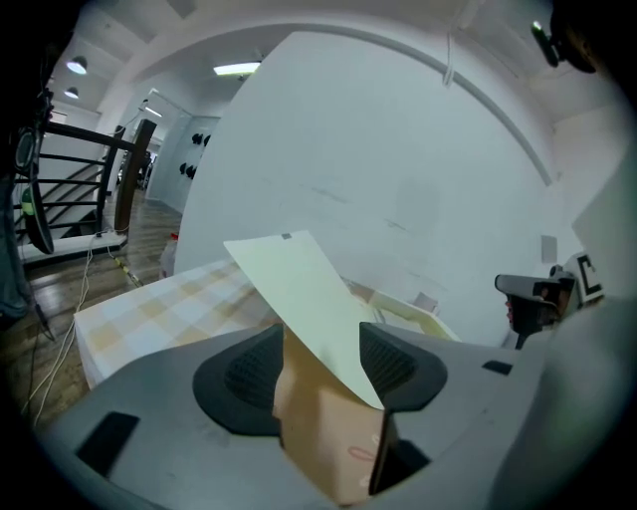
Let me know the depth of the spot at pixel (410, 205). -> 55 cm.
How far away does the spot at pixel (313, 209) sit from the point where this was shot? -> 58 cm.
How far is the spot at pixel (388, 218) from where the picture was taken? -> 57 cm.
